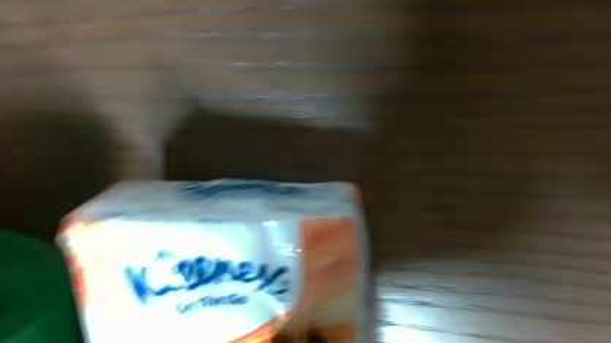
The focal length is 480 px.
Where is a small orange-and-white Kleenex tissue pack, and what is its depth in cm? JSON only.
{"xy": [215, 264], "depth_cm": 8.7}
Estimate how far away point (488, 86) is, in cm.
8.9
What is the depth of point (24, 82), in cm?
11.6
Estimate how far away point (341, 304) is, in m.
0.093
